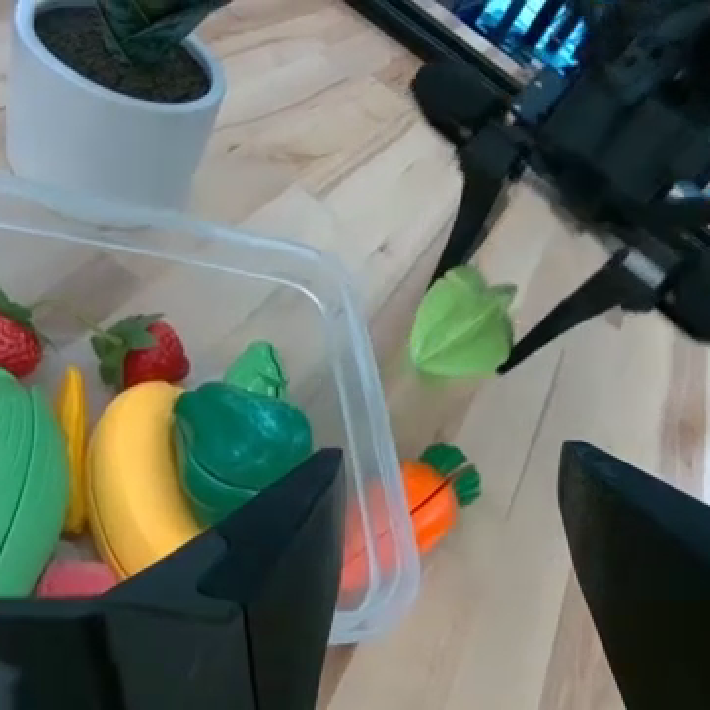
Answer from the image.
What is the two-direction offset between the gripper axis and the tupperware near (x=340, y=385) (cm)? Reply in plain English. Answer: It's 3.2 centimeters left and 4.4 centimeters down in the gripper's frame.
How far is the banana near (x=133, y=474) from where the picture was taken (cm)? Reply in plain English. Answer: Estimated at 22.0 centimeters.
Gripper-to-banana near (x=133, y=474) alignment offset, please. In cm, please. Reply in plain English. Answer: About 9.9 centimeters left and 5.6 centimeters down.
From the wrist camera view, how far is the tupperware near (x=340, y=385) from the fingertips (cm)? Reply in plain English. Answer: Looks like 15.8 centimeters.
